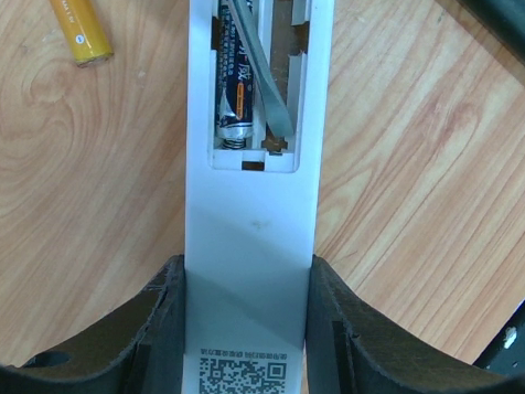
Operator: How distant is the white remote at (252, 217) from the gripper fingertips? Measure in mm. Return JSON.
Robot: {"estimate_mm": 28}
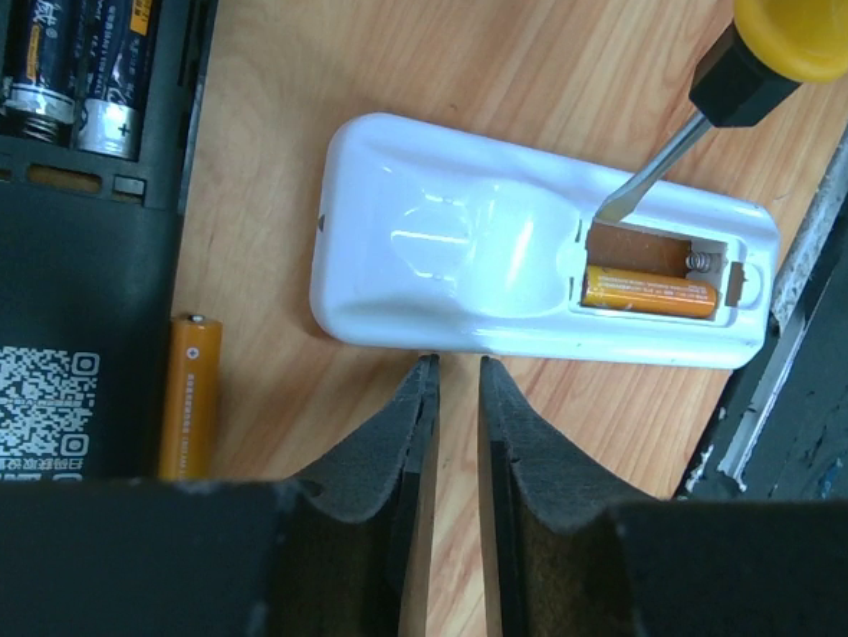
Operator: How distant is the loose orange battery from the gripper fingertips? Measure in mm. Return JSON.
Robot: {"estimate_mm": 60}
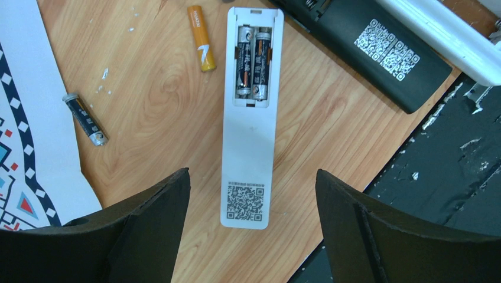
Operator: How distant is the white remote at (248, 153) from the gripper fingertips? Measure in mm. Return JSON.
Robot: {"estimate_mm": 26}
